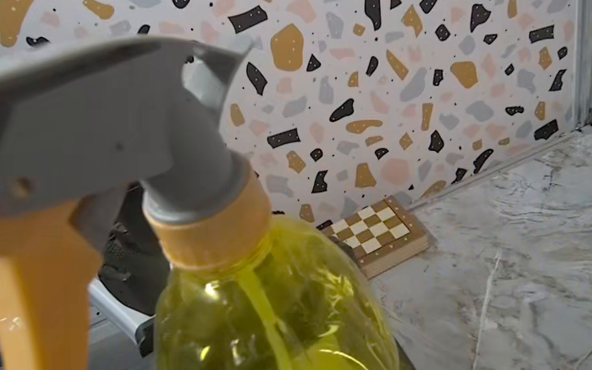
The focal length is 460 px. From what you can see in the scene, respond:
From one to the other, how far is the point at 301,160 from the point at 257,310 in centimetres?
66.6

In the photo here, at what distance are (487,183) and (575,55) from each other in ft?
0.98

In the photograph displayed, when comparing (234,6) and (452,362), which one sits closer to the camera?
(452,362)

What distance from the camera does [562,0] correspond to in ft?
2.51

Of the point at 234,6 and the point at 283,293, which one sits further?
the point at 234,6

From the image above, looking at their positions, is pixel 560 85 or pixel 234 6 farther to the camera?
pixel 560 85

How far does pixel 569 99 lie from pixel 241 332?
0.94 meters

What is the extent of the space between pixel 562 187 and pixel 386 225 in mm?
304

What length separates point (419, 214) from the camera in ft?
2.57

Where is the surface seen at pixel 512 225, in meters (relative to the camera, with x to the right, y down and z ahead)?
(0.345, 0.060, 0.688)

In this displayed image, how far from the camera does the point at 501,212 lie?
0.72m

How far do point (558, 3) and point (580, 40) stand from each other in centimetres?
8.3

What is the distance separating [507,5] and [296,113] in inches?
15.96

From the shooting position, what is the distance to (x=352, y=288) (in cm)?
16.2

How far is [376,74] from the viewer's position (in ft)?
2.52

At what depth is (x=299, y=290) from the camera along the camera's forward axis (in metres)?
0.15

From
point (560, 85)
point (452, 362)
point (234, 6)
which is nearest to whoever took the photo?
point (452, 362)

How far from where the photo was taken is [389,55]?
75.7 cm

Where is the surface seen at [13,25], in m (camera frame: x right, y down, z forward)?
(-0.349, -0.187, 0.639)

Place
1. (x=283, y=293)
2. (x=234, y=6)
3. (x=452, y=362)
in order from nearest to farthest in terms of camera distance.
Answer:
(x=283, y=293) < (x=452, y=362) < (x=234, y=6)

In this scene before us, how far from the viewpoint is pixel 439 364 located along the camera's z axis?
1.812 ft

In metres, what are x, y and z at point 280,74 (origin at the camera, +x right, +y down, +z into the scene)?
(-0.018, -0.162, 0.736)

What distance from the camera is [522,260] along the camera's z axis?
2.072 feet
